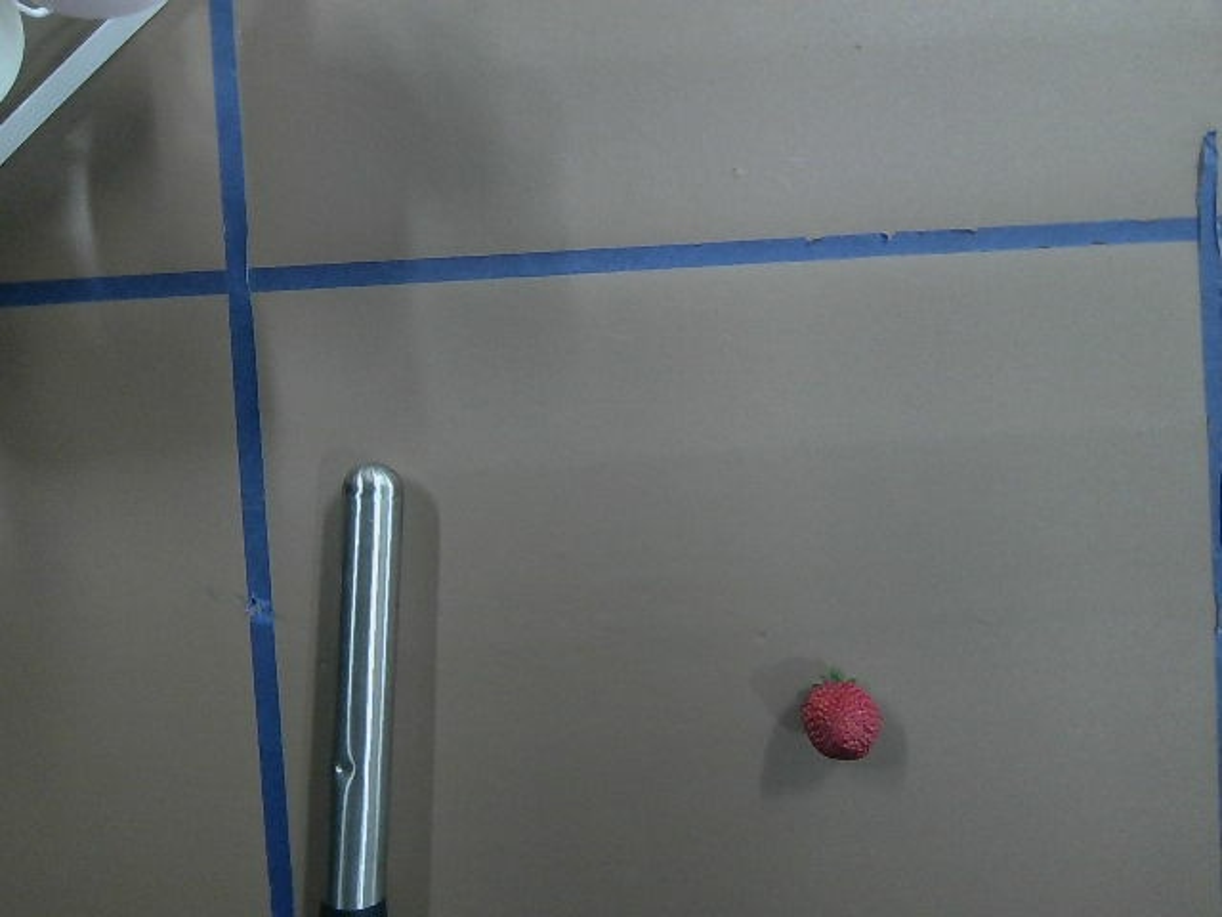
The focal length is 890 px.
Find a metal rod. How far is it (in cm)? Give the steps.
Pixel: (371, 488)
Edges: (338, 688), (391, 690)
Apparent size = √((391 − 338)² + (690 − 688)²) = 53 px
Actual size ≈ 2.1 cm
Distance = focal length × actual size / apparent size = 890 × 2.1 / 53 = 35.3 cm
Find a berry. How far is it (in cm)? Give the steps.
Pixel: (842, 717)
Edges: (814, 746), (868, 691)
Apparent size = √((868 − 814)² + (746 − 691)²) = 77 px
Actual size ≈ 3.0 cm
Distance = focal length × actual size / apparent size = 890 × 3.0 / 77 = 34.7 cm
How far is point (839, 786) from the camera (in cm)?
36.8
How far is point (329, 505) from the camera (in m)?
0.363
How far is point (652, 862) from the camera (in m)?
0.368
